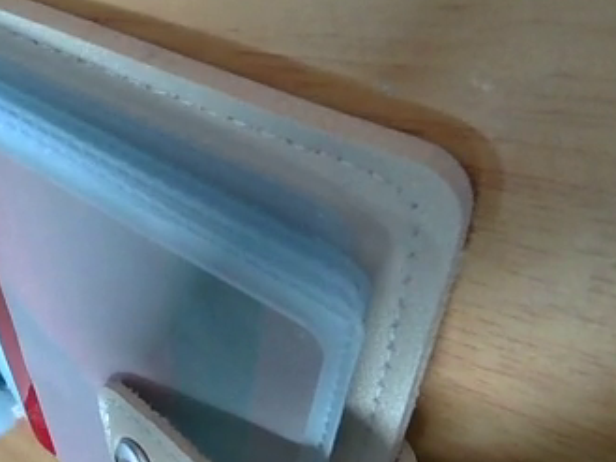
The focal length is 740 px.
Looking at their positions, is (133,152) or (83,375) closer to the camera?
(133,152)

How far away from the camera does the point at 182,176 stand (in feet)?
0.218

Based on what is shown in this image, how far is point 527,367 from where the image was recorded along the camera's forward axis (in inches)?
2.75

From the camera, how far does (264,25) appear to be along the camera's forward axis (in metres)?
0.061

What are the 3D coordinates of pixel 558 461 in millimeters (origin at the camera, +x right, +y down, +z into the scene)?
(25, 23, 76)

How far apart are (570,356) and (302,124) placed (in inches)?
1.22

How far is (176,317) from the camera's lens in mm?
77

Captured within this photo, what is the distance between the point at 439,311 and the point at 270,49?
2.6 centimetres

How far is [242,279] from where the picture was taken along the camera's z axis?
0.067 meters

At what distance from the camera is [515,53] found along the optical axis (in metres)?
0.052

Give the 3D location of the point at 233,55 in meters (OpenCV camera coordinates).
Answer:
(-0.007, -0.015, 0.064)

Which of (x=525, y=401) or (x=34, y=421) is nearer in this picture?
(x=525, y=401)

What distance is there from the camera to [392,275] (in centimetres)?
6.2

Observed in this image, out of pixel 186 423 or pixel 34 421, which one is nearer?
pixel 186 423

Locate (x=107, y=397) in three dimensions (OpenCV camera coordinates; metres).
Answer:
(-0.026, 0.021, 0.091)

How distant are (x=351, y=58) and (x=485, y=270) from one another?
21mm

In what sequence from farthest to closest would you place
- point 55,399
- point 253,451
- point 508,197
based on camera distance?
1. point 55,399
2. point 253,451
3. point 508,197

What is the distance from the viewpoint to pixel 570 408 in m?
0.070

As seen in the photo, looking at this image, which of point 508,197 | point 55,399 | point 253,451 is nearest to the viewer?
point 508,197

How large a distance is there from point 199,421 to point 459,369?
33mm

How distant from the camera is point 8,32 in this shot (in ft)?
0.239

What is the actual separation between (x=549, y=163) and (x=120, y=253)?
0.138ft
